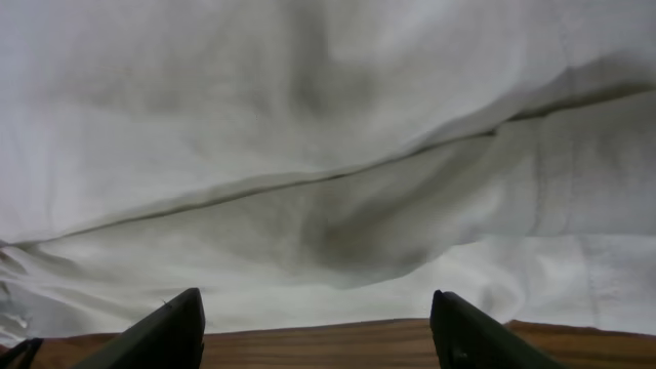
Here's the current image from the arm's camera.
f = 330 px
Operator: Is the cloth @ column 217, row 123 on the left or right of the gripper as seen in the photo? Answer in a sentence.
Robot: To bring the tool in line with the cloth @ column 217, row 123, nudge it left.
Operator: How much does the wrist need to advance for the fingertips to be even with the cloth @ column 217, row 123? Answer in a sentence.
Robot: Along where the gripper points, the separation between its tips and the cloth @ column 217, row 123 is 58 mm.
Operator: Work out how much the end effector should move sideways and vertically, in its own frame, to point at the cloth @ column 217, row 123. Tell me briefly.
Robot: Go 43 mm to the left and 38 mm up.
